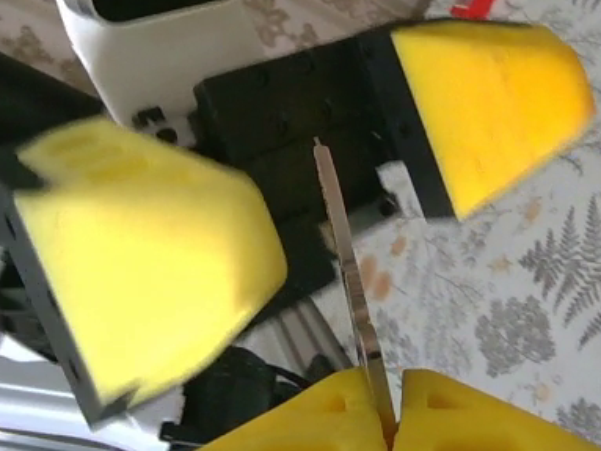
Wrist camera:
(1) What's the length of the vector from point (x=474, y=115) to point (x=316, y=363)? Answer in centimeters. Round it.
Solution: 48
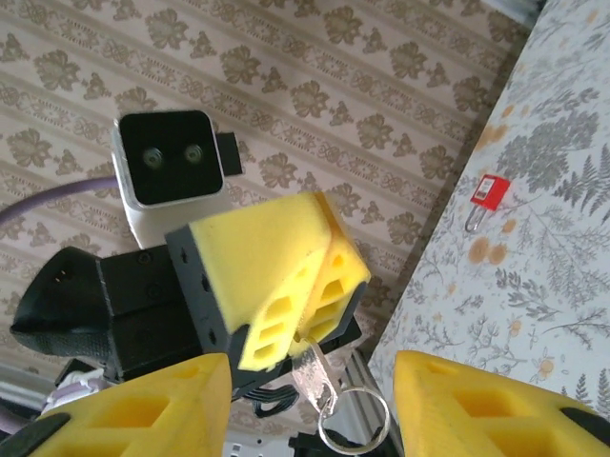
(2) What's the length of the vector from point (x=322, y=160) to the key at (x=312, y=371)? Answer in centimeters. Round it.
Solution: 60
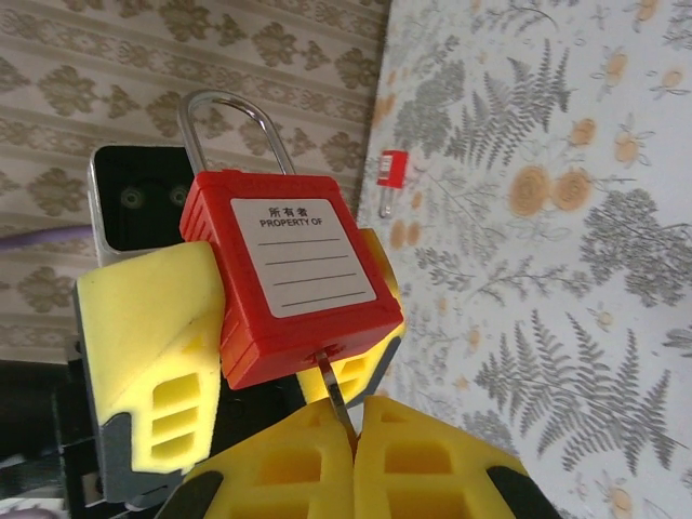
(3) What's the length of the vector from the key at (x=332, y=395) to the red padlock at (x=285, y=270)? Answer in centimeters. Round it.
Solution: 3
